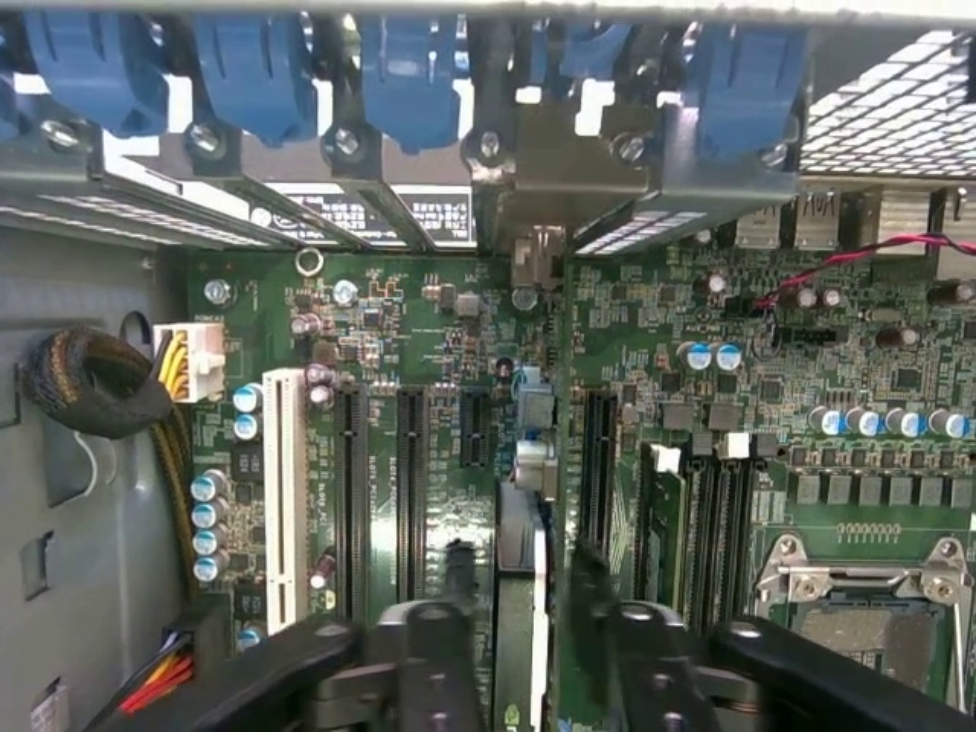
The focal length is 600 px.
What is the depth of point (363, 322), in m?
0.196
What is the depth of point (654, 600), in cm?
19.6
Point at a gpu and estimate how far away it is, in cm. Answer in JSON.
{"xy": [523, 511], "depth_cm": 14.1}
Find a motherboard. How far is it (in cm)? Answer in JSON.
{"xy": [426, 304], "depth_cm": 19.6}
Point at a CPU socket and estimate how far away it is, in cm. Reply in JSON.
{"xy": [871, 595], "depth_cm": 20.6}
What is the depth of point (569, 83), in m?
0.084
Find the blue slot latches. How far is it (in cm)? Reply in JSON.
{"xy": [382, 69], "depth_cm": 7.1}
